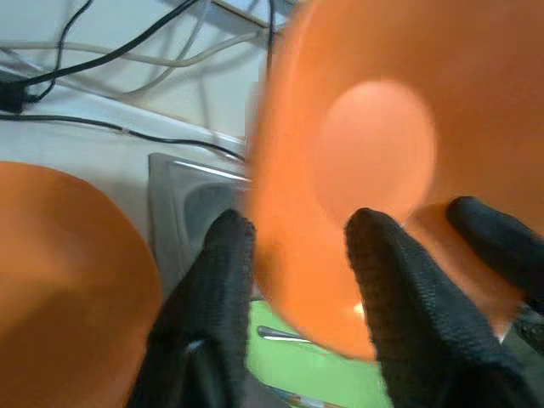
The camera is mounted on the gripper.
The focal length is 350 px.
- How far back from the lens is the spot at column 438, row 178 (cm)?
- 20.7 cm
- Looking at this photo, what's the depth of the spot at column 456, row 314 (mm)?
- 60 mm
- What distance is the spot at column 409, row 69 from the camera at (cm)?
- 17.5 cm
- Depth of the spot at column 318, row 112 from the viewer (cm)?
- 15.8 cm
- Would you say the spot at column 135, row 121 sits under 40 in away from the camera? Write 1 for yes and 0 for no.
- 1
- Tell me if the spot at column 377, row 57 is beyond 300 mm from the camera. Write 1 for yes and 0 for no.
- 0
